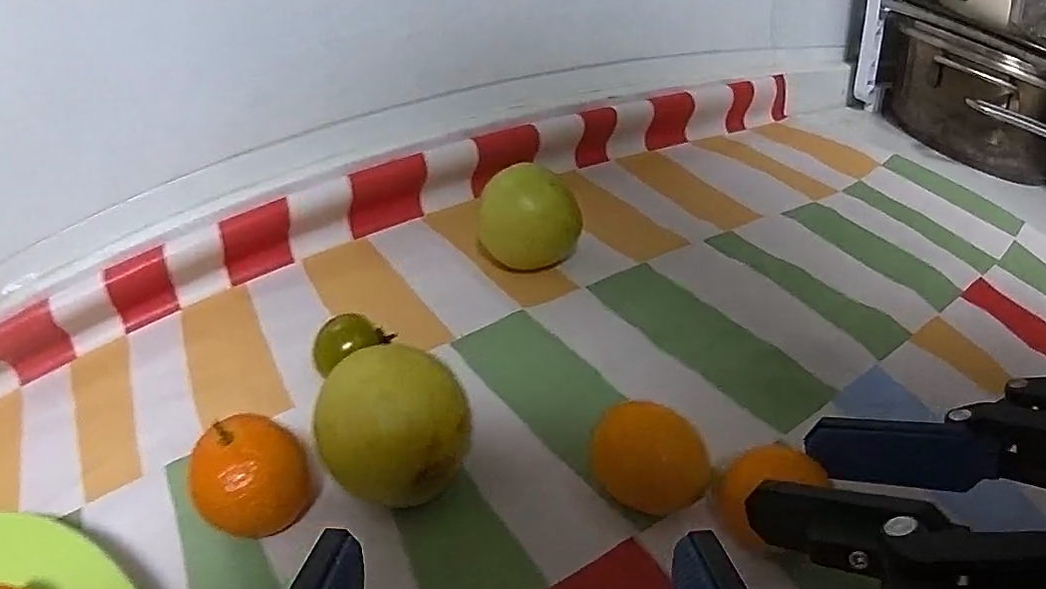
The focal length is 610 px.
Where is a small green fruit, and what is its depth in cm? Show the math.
Pixel: (532, 226)
Edges: (530, 164), (530, 270)
Size in the image = 270 − 164 = 106 px
Real size ≈ 4.9 cm
Depth = focal length × real size / size in the image = 610 × 4.9 / 106 = 28.2 cm
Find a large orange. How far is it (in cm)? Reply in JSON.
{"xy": [250, 487], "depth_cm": 16.9}
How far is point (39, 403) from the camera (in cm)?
23.6
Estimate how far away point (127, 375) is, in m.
0.25
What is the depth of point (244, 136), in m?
0.28
